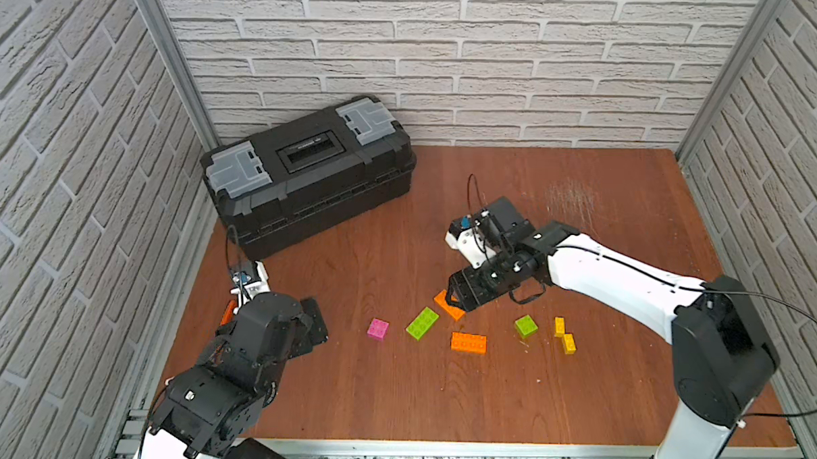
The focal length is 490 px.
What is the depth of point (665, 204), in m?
1.140
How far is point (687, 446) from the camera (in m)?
0.593
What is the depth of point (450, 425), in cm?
83.4
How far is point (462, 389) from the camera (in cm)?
86.9
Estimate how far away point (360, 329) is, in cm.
93.8
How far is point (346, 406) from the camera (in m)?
0.849
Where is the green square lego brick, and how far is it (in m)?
(526, 327), 0.927 m
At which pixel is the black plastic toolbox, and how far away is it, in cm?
(275, 199), 92.6 cm
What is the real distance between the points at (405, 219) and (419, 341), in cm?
28.8
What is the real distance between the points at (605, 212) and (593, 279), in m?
0.584
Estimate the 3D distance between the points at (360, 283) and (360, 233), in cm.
12.5
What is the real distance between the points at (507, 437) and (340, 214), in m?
0.513
